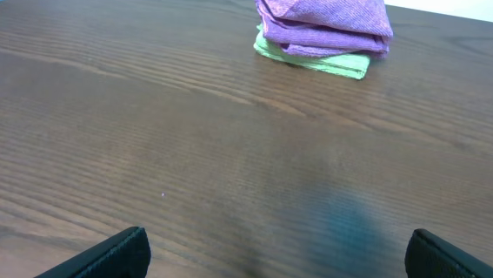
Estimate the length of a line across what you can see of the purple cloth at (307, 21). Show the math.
Physical size ≈ 14.2 cm
Endpoints: (263, 21), (388, 21)
Size in pixels = 388 − 263 = 125 px
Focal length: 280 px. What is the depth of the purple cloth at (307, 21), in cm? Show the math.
Distance = focal length × physical size / size in pixels = 280 × 14.2 / 125 = 31.8 cm
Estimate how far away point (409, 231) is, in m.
0.232
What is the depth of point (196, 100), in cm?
32.0
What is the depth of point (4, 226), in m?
0.214
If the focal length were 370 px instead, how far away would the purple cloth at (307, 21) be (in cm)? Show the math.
Distance = focal length × physical size / size in pixels = 370 × 14.2 / 125 = 42.0 cm
